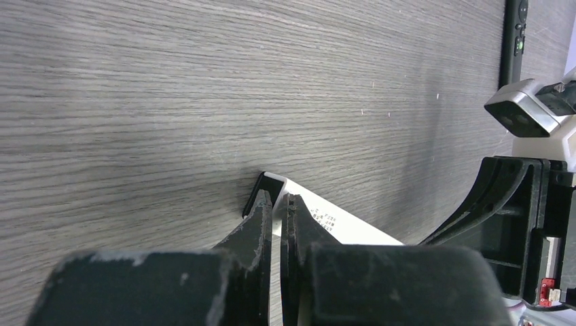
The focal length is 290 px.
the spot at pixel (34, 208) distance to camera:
4.2 inches
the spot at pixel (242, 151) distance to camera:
6.2 inches
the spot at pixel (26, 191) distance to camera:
4.2 inches
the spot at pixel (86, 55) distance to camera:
4.3 inches
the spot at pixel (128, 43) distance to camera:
4.6 inches
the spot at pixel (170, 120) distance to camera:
5.2 inches
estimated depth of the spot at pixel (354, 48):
7.8 inches
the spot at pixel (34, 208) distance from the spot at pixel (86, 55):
2.4 inches
